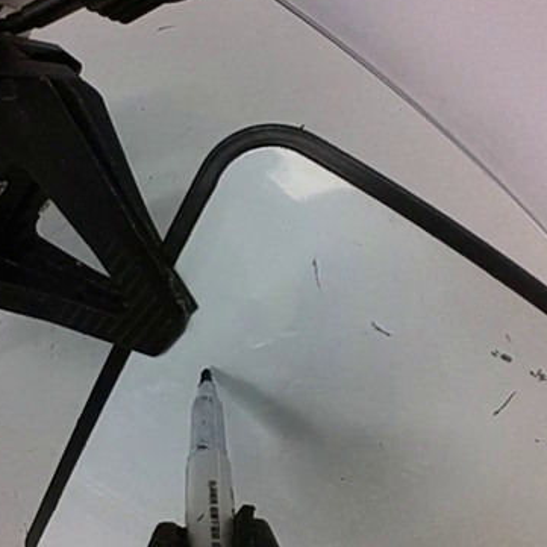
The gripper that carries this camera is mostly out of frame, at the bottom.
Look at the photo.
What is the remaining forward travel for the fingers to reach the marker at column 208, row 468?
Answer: 1.5 cm.
